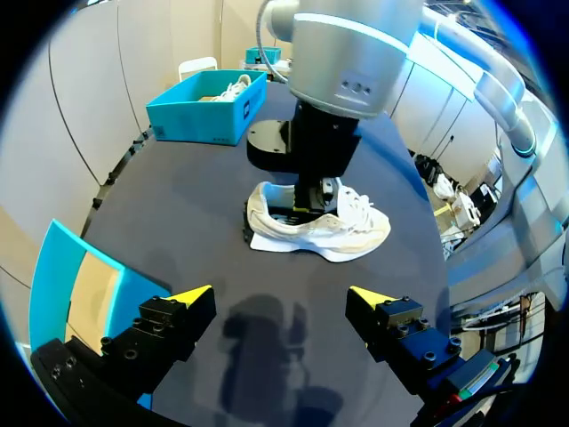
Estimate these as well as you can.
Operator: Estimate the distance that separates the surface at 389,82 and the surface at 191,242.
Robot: Best guess: 37.8 cm.
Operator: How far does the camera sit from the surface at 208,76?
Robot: Maybe 59.7 cm.
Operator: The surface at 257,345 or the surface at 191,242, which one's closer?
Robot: The surface at 257,345 is in front.
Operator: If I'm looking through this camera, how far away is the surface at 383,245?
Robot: 37.7 cm or so.
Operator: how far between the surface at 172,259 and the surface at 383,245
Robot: approx 44.3 cm
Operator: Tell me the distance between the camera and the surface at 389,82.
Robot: About 9.6 cm.
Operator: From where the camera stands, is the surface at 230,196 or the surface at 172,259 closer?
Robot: The surface at 172,259 is closer.
